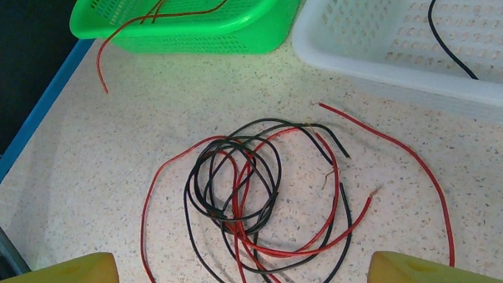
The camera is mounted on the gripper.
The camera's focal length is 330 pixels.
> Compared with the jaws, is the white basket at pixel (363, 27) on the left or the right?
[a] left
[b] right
b
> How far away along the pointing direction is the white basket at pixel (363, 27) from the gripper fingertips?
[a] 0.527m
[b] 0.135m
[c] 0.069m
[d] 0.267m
d
